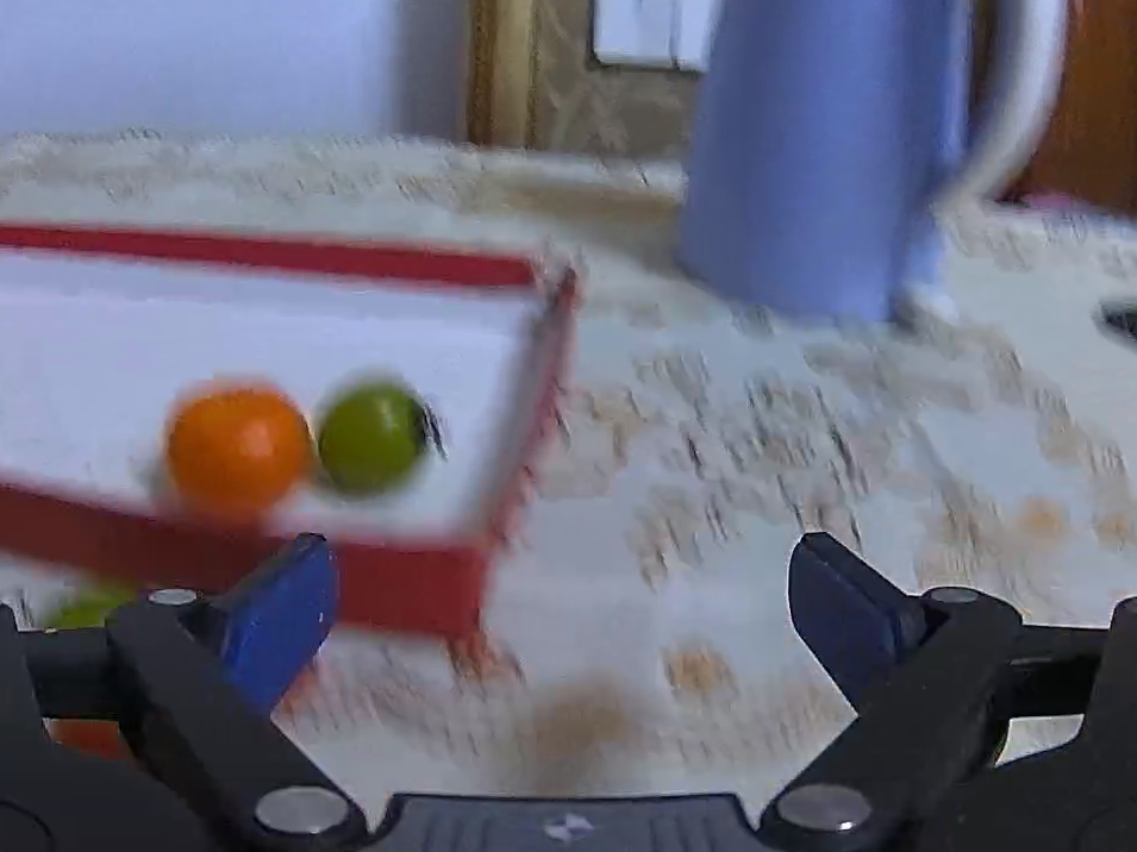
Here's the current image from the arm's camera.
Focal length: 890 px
Input: Suppose a caption reads 'the green tomato at pixel (380, 431) appears on the right side of the blue kettle'. Is the caption correct?
Output: no
Input: From the camera's view, can you rule out the green tomato at pixel (380, 431) being to the left of the blue kettle?
Output: no
Input: When sorting by increasing size, is it an error if the green tomato at pixel (380, 431) comes later than the blue kettle?
Output: yes
Input: Along a one-metre shelf, which could you line up more of, end to end: the green tomato at pixel (380, 431) or the blue kettle?
Output: the green tomato
Input: Rotating the picture 90 degrees counterclockwise, which would sit farther right, the green tomato at pixel (380, 431) or the blue kettle?
Output: the green tomato
Input: Suppose a robot drags the tray at pixel (82, 333) a little to the left. Relative to the image, is that away from the centre or toward the centre?
Output: away from the centre
